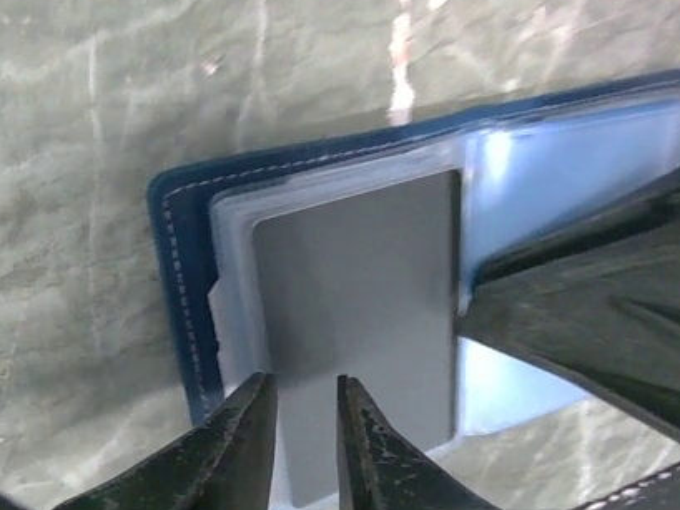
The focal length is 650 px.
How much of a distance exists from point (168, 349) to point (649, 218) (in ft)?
0.38

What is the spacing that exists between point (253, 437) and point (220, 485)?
0.061ft

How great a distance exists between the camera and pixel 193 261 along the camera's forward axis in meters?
0.14

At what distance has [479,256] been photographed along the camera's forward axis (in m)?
0.17

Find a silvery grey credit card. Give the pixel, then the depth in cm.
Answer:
[358,309], 16.1 cm

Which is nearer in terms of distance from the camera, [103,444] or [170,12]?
[170,12]

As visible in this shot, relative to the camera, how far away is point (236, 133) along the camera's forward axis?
139mm

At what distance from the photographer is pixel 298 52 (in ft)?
0.46

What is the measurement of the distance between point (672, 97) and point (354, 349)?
120 millimetres

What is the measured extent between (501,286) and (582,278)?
1.9 cm

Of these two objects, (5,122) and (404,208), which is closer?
(5,122)

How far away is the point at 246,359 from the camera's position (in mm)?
153

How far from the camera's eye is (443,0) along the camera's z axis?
0.493 ft

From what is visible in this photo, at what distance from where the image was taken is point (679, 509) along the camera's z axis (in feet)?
1.02

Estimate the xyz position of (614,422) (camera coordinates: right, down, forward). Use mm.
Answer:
(108, 66, 252)

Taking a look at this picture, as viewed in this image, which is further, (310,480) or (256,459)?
(310,480)

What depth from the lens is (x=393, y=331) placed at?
0.553ft

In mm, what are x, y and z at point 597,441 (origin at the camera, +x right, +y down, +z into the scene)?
(102, 73, 252)
